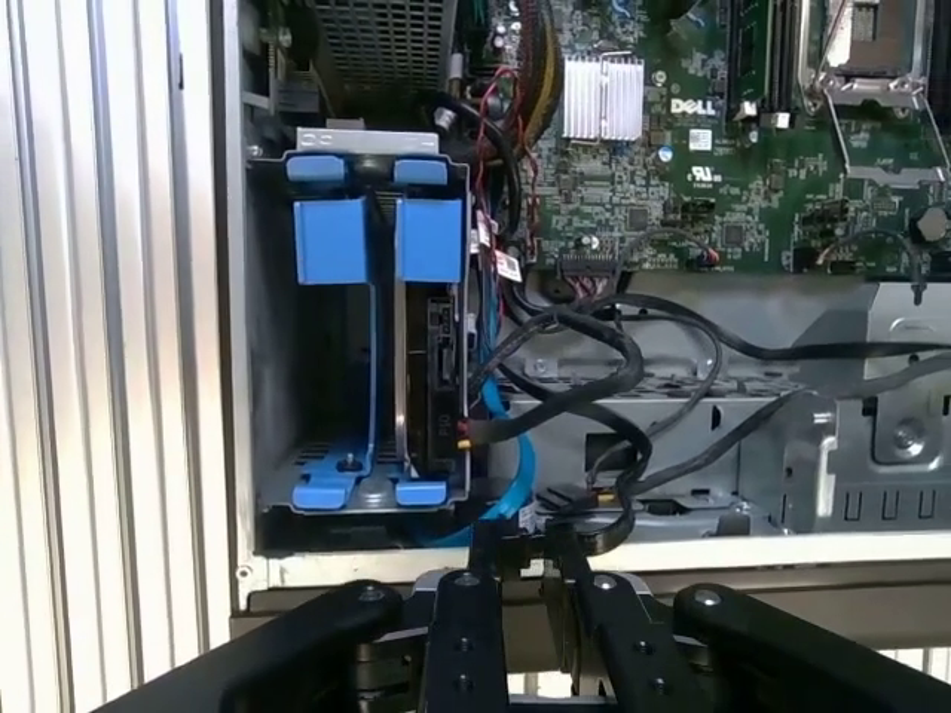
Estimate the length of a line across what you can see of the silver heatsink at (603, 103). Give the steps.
True span ~ 4.5 cm
Opposite edges: (603, 55), (603, 138)
Apparent span = 138 - 55 = 83 px
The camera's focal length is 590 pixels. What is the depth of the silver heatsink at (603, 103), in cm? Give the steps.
Depth = focal length * true span / apparent span = 590 * 4.5 / 83 = 32.0 cm
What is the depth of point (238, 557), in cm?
17.9
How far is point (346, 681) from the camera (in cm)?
9.8
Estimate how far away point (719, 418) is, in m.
0.262
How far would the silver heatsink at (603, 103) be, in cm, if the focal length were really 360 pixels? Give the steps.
Depth = focal length * true span / apparent span = 360 * 4.5 / 83 = 19.5 cm
